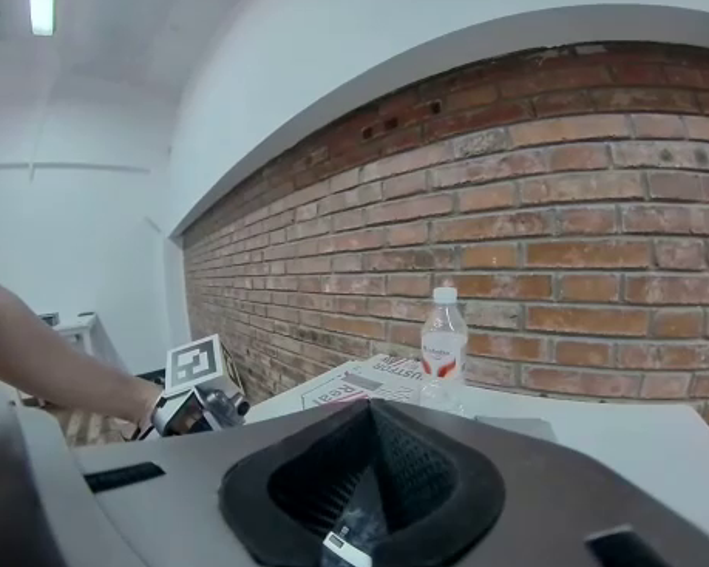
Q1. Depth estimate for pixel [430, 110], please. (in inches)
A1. About 17.9 inches.

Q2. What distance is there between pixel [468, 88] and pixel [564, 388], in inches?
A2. About 25.6 inches.

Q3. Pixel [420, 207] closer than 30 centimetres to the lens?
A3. No.

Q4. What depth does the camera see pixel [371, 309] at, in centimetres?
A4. About 60.8 centimetres.

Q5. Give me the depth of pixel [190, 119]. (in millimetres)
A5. About 1436 millimetres.

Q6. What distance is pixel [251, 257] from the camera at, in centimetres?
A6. About 104.7 centimetres.

